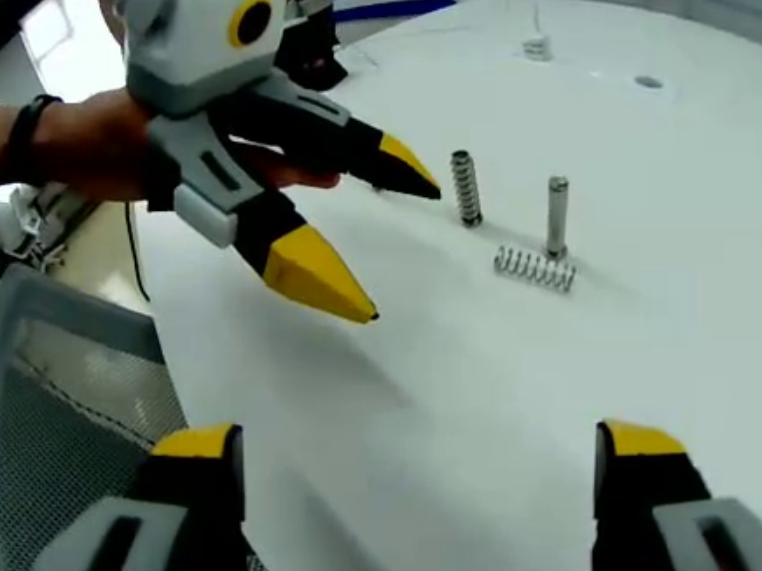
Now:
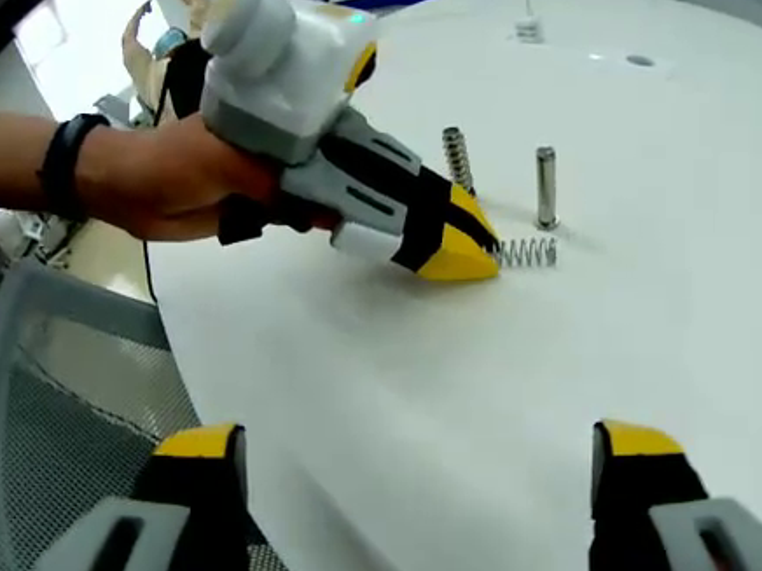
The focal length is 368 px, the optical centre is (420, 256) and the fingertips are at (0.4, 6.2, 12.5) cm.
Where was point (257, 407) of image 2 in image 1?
[254, 412]
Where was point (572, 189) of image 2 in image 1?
[583, 217]
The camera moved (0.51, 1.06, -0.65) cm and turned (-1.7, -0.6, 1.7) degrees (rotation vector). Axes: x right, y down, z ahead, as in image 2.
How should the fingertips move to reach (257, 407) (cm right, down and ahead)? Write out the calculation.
In image 1: (254, 412)
Lens distortion: too large to triangulate
Depth by eye ≈ 19.8 cm
Right of the camera ≈ -10.1 cm
Down from the camera ≈ 9.4 cm
From the fingertips = (right, down, depth) − fingertips = (-10.1, 9.4, 19.8) − (0.4, 6.2, 12.5) = (-10.5, 3.2, 7.3) cm
Would closing now pinch that exact spot? no
